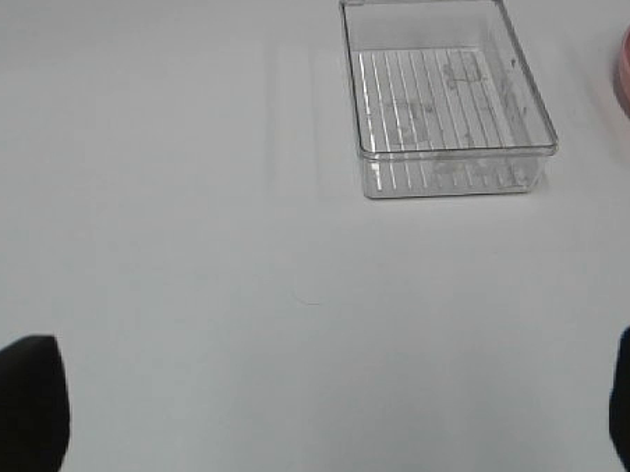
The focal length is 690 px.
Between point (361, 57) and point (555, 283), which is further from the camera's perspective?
point (361, 57)

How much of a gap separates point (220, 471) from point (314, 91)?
0.309 meters

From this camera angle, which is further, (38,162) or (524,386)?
(38,162)

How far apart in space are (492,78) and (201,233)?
276 millimetres

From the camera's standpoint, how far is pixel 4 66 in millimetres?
572

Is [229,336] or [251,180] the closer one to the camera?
[229,336]

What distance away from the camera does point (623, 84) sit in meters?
0.536

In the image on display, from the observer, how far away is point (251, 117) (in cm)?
53.3

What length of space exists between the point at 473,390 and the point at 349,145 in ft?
0.688

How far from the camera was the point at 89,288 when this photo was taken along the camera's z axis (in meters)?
0.433

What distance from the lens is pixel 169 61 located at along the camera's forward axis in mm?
576

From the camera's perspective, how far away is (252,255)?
17.68 inches

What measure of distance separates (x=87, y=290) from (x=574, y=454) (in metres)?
0.295

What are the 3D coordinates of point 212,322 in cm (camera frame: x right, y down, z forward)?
(-6.1, 5.1, 41.8)

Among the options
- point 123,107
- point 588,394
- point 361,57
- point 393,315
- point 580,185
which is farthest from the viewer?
point 361,57

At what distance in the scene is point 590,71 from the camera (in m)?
0.567

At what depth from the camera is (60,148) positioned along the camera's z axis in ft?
1.680

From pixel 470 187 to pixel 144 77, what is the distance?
0.917 feet

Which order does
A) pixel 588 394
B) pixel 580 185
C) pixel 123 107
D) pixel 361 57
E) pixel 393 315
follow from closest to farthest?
pixel 588 394 → pixel 393 315 → pixel 580 185 → pixel 123 107 → pixel 361 57

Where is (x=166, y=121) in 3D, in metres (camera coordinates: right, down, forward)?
(-0.114, -0.088, 0.529)

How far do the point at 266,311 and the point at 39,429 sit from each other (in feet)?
1.017

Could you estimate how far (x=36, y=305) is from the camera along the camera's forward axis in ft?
1.398

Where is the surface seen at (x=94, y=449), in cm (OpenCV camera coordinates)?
(-11.4, 11.0, 37.0)
